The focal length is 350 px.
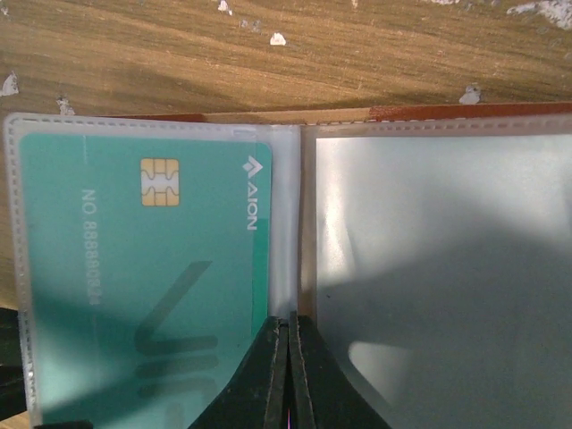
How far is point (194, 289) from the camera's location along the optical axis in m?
0.087

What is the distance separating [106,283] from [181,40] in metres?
0.068

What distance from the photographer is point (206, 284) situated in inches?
3.46

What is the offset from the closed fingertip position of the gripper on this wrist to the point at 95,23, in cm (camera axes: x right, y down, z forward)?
(-5.7, -9.0, 0.7)

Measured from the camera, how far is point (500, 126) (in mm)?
77

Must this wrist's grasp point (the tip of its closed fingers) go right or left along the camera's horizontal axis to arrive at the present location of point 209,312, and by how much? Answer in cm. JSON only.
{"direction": "left", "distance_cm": 2.0}

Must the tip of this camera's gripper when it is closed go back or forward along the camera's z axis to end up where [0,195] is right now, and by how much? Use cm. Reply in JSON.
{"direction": "forward", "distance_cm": 2.3}

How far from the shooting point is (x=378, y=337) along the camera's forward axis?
0.295 feet

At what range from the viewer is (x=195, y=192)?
84 mm

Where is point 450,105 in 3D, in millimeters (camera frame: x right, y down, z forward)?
(38, -26, 81)

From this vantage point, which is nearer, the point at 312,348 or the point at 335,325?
the point at 312,348

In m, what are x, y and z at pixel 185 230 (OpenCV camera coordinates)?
(-0.025, 0.003, 0.085)

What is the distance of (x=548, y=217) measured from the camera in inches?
2.94

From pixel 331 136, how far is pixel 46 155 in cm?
6.5

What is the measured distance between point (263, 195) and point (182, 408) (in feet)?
0.201

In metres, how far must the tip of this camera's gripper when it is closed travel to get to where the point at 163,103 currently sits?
0.075

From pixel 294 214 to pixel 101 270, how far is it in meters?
0.048

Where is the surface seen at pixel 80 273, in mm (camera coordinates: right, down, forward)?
(-48, 13, 81)

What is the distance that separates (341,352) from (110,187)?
0.072 metres

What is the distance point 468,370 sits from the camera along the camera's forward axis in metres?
0.085

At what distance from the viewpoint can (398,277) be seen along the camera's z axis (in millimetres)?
85

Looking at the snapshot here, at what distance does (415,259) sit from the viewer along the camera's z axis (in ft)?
0.274

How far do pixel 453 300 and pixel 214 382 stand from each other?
6.5cm
